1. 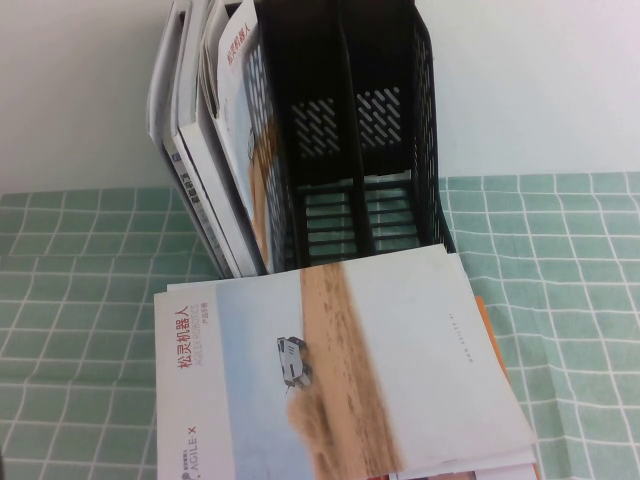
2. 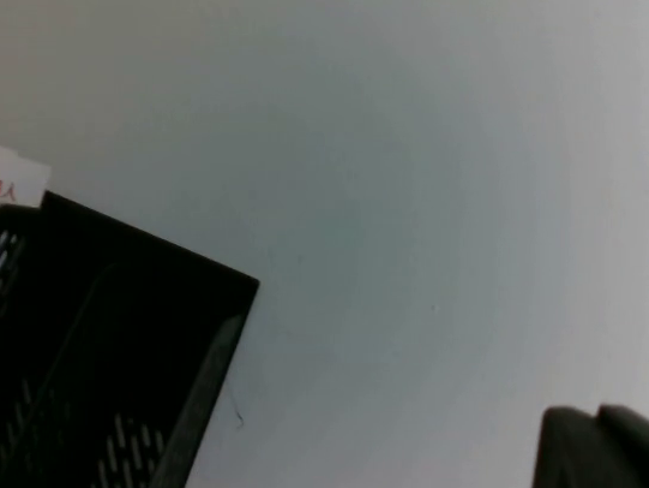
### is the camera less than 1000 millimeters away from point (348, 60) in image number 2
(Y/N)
Y

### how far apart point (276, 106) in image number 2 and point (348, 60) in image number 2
62 millimeters

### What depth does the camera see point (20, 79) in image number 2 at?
525 millimeters

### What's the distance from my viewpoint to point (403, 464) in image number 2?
518 millimeters

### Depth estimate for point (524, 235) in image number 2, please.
527 millimeters

